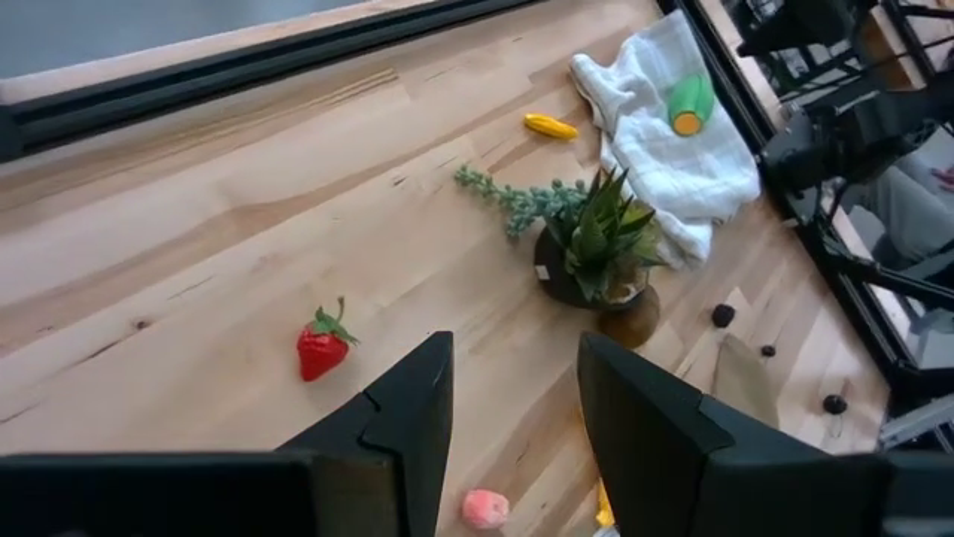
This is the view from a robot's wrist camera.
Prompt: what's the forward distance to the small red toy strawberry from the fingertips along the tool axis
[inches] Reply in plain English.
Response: The approach-axis offset between the TCP and the small red toy strawberry is 6.8 inches.

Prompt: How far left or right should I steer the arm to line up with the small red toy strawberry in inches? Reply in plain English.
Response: Measured left/right from the fingertips, the small red toy strawberry sits 4.2 inches left.

